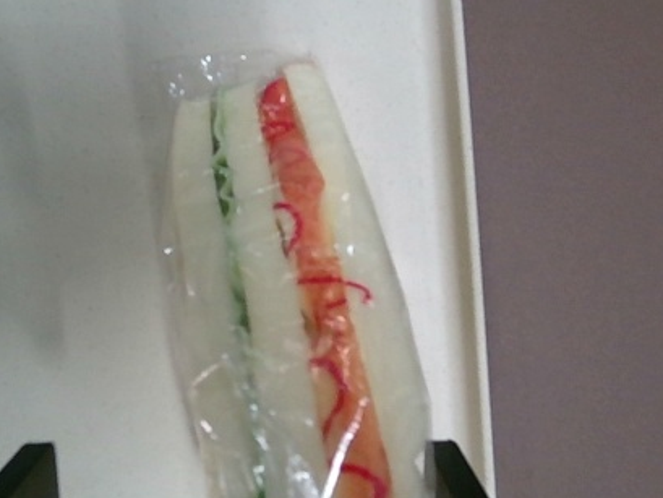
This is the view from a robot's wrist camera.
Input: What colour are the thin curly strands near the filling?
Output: Dark pinkish red
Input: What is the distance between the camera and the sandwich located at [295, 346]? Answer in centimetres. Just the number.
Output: 14
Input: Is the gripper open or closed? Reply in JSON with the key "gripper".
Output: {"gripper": "open"}
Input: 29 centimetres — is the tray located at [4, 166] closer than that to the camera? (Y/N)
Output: Y
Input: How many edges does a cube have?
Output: 12 edges
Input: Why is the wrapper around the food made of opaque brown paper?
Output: It isn't; the wrapper is clear plastic.
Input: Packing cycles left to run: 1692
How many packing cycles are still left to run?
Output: There are 1692 packing cycles left to run.
